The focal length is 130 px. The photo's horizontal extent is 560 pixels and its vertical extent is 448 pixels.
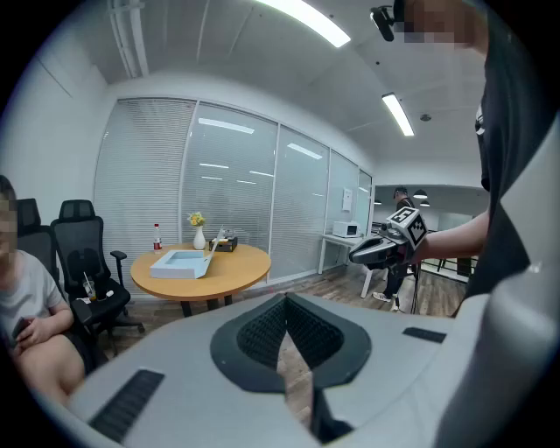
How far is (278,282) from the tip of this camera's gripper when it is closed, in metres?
2.005

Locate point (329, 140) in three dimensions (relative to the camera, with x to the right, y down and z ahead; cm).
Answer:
(93.1, -165.3, 223.7)

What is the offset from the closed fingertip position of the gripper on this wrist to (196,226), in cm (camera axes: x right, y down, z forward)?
(-73.1, -4.2, 89.6)

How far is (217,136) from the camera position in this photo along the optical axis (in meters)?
1.286

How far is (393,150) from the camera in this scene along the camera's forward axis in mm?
2763

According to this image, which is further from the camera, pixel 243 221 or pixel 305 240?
pixel 305 240

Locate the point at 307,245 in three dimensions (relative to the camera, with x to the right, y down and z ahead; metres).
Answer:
(0.435, 0.347, 2.177)

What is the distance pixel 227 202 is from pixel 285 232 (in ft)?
2.969

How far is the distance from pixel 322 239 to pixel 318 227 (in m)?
0.222

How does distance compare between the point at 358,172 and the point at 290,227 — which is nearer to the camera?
the point at 290,227

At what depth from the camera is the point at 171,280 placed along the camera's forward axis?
0.504 meters

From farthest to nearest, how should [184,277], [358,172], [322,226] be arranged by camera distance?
[358,172]
[322,226]
[184,277]

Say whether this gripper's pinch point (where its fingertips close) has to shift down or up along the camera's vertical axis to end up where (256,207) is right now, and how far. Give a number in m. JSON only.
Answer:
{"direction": "up", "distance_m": 0.272}

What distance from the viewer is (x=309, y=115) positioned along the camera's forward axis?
1937mm

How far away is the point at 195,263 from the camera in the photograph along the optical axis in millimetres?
738

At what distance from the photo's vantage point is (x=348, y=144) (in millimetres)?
2575

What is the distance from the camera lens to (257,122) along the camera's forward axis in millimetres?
1501

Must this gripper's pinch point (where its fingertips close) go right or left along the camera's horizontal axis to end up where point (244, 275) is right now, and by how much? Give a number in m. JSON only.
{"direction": "left", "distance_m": 0.213}

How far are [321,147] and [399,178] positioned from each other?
2.501m

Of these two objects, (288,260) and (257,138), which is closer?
(257,138)

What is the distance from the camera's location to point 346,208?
8.752ft

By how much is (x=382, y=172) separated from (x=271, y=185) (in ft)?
11.520

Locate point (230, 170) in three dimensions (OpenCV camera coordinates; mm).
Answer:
(-602, -646, 1431)

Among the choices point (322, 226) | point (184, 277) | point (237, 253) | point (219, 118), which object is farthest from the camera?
point (322, 226)

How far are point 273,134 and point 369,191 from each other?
312.0 centimetres

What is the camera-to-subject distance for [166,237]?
1154 mm

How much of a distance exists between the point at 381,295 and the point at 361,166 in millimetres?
2952
